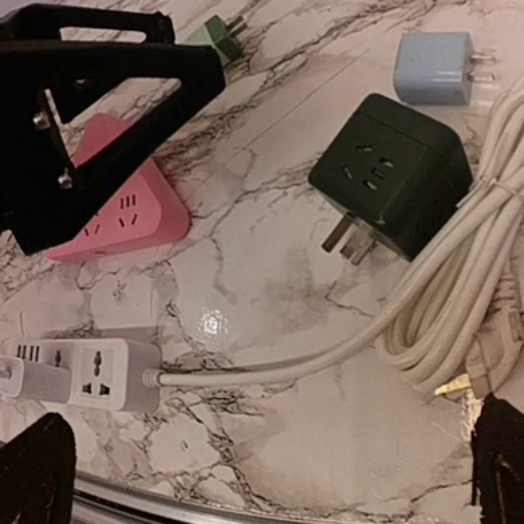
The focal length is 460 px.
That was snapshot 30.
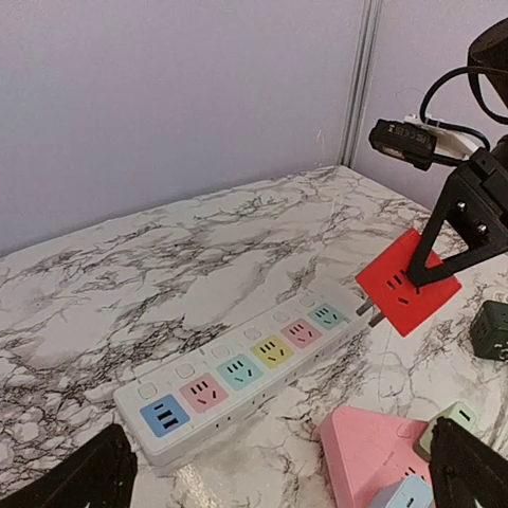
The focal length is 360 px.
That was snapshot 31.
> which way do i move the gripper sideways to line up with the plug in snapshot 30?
right
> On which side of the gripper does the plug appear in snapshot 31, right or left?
right
